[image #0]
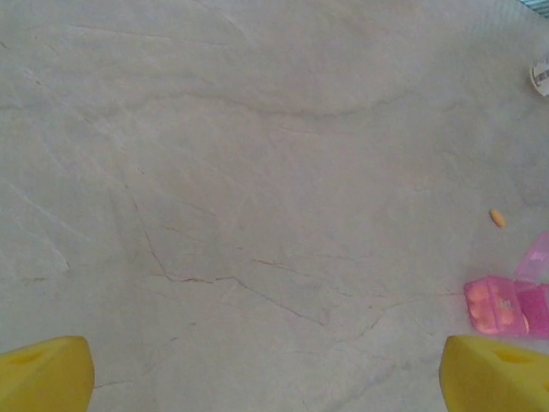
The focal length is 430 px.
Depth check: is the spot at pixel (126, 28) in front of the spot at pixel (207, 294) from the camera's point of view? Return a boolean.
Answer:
false
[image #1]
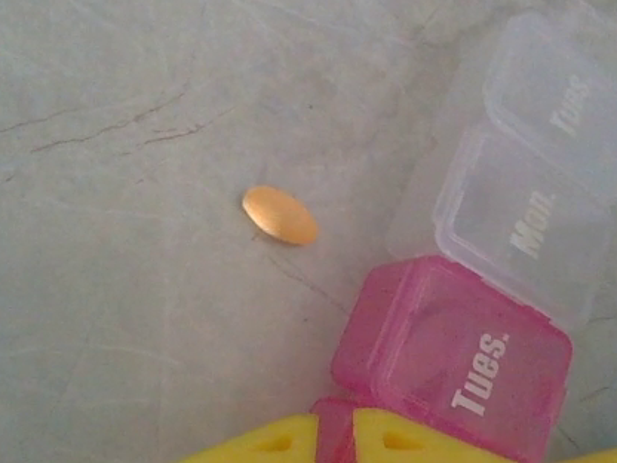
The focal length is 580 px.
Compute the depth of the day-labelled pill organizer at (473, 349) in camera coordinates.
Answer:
about 10.0 centimetres
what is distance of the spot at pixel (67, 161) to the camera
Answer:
about 9.5 centimetres
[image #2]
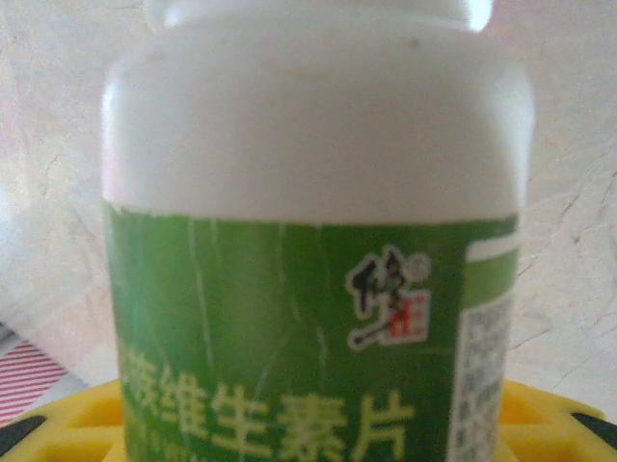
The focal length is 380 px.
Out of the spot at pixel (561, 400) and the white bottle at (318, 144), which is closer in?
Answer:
the white bottle at (318, 144)
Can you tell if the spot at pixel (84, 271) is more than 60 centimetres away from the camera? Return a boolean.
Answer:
false
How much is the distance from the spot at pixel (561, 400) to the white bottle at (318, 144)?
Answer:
about 6.4 centimetres
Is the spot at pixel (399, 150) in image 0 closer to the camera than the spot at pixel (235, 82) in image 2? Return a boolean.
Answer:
false
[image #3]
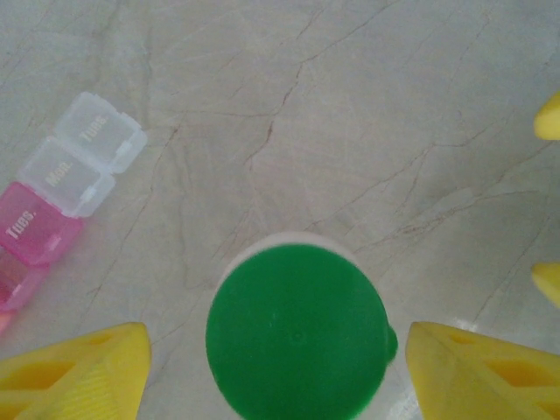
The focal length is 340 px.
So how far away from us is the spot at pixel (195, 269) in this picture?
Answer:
about 18.2 centimetres
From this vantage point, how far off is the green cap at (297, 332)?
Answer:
about 7.2 centimetres
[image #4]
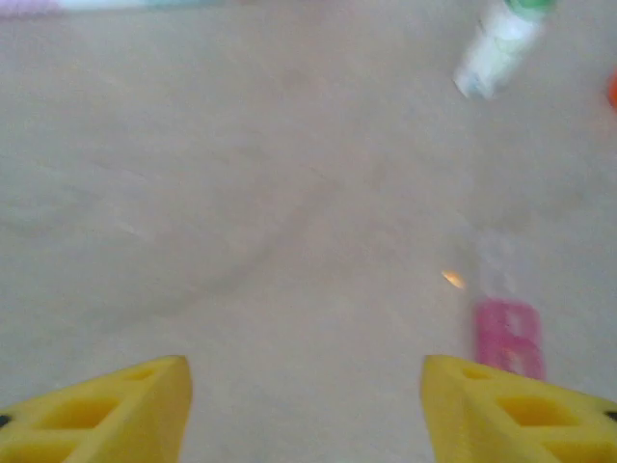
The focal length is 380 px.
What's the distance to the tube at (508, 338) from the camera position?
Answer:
about 28.7 centimetres
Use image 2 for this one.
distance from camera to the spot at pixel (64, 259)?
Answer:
about 29.6 centimetres
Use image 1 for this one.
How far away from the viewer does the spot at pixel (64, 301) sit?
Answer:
about 9.2 centimetres
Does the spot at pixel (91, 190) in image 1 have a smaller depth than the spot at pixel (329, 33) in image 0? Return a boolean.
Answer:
true
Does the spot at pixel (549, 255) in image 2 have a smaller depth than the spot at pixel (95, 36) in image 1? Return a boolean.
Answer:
false
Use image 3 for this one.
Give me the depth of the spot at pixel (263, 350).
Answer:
about 7.1 centimetres
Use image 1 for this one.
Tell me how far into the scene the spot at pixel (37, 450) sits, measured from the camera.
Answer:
about 8.9 centimetres
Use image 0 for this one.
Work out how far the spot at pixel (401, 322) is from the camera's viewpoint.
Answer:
about 27.4 centimetres
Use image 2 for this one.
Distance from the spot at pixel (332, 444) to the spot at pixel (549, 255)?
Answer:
about 10.8 centimetres
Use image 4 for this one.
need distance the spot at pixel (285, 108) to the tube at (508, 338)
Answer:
about 28.0 centimetres
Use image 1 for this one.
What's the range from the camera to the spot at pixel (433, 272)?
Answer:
about 10.0 centimetres
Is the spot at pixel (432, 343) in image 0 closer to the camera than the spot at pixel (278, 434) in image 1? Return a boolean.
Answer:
false
